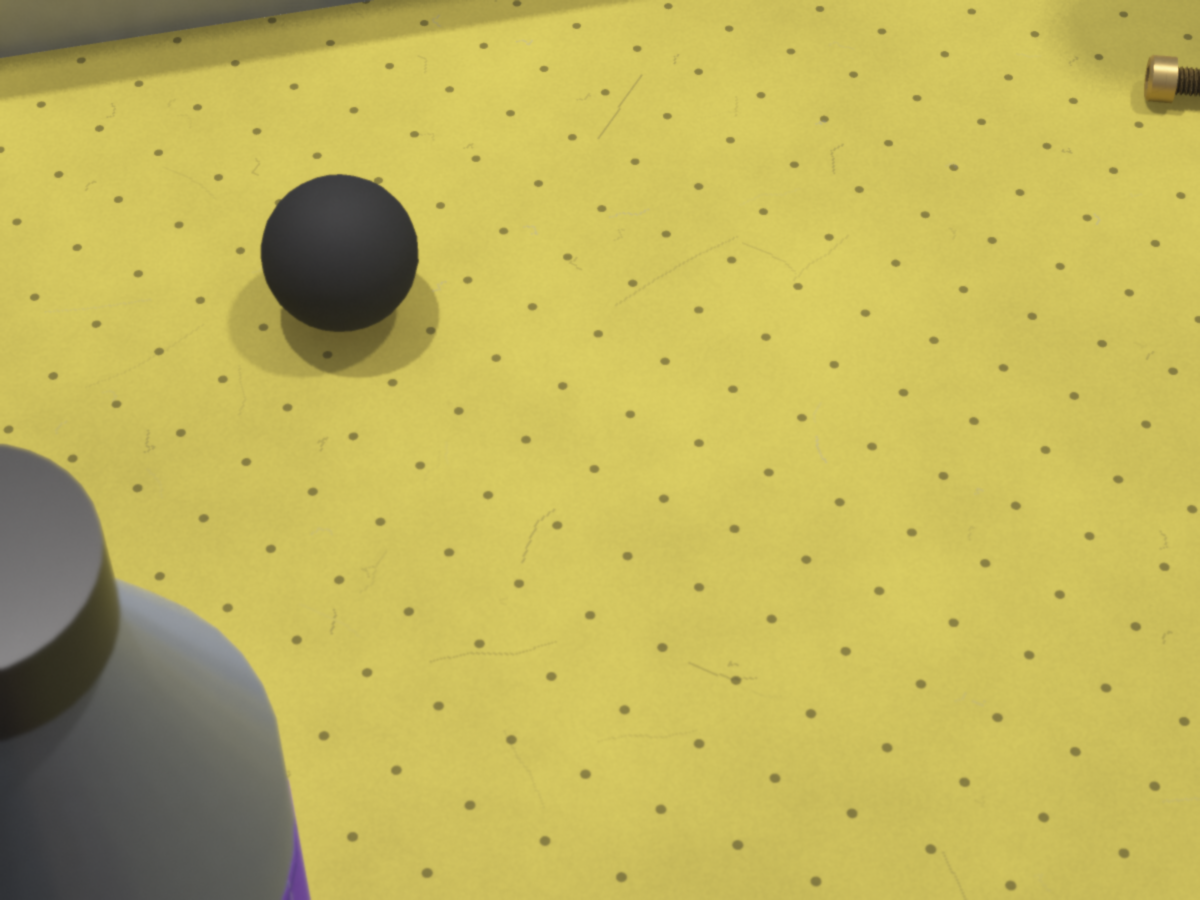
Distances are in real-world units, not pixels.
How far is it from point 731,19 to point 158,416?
14.9 centimetres

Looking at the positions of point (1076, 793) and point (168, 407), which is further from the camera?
point (168, 407)

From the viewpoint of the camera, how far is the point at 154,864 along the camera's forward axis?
292mm

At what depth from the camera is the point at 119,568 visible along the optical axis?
0.46 meters

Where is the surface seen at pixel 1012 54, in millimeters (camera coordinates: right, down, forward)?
(84, -81, 535)

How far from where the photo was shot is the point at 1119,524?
18.32 inches

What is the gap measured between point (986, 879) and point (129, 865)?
0.581 feet

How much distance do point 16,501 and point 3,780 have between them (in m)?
0.03

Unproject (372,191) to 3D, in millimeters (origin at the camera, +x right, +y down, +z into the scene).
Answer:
(-41, -47, 476)

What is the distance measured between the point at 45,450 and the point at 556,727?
0.11 metres

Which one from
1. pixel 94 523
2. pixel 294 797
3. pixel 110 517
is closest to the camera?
pixel 94 523

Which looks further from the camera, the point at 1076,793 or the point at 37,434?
the point at 37,434

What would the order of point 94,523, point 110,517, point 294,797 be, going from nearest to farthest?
1. point 94,523
2. point 294,797
3. point 110,517

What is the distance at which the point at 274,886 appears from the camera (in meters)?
0.31

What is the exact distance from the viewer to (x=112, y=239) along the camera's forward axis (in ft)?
1.66

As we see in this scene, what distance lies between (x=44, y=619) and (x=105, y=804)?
0.093ft

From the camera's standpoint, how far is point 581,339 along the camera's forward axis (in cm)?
49.0

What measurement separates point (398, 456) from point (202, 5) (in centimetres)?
11.9

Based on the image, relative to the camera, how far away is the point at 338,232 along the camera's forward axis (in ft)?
1.54

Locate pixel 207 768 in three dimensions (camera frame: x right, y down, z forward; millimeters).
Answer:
(-45, 36, 297)

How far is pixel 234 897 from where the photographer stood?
301 mm

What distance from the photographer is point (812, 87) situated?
1.737 ft

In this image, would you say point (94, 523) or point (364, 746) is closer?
point (94, 523)
